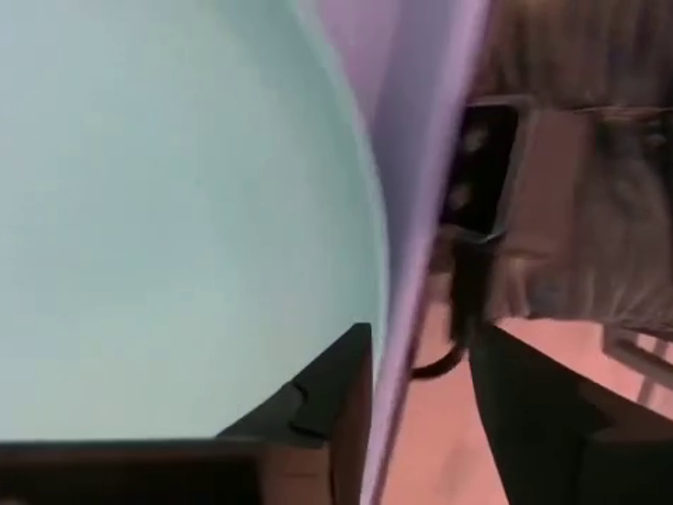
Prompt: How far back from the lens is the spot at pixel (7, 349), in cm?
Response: Roughly 13.3 cm.

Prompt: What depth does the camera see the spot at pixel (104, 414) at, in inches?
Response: Roughly 5.8 in.

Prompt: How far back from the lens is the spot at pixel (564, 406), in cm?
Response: Roughly 6.3 cm.

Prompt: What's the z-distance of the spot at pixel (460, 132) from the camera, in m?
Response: Roughly 0.144 m.

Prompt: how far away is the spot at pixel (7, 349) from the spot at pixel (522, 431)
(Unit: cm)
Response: Roughly 13.6 cm.

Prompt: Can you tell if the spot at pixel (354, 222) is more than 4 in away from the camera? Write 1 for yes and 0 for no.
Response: 1

